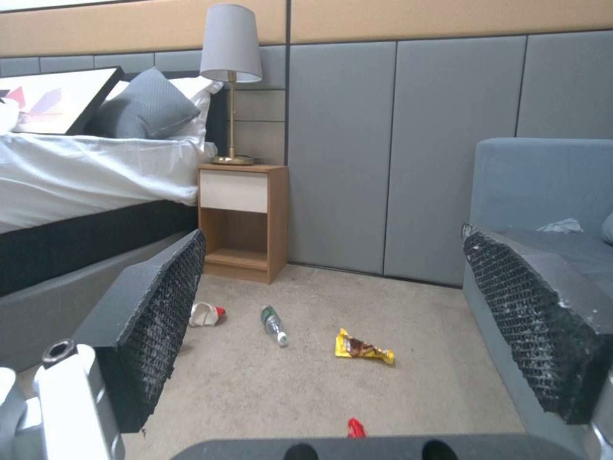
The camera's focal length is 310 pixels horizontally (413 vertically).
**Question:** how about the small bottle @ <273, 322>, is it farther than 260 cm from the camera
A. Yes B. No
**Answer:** B. No

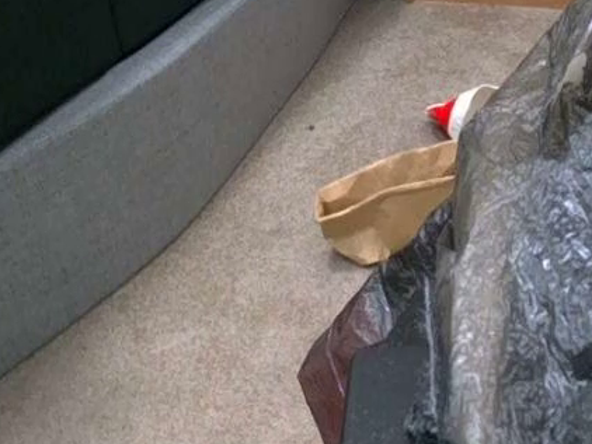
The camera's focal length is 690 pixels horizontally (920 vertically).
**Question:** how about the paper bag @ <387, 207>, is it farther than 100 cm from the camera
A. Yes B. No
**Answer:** B. No

